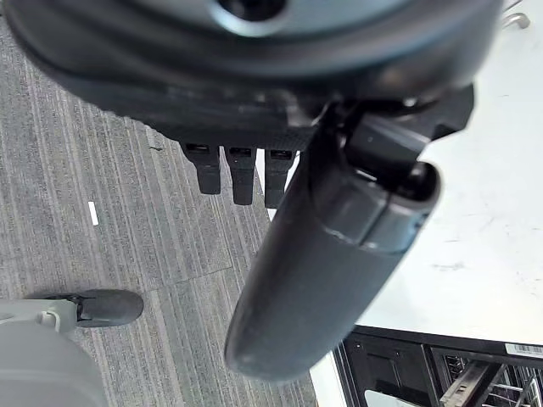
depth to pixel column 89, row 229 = 55 centimeters
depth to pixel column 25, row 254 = 49 centimeters
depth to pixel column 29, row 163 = 52 centimeters
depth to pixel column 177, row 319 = 60 centimeters
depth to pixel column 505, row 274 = 34 centimeters
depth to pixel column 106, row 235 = 56 centimeters
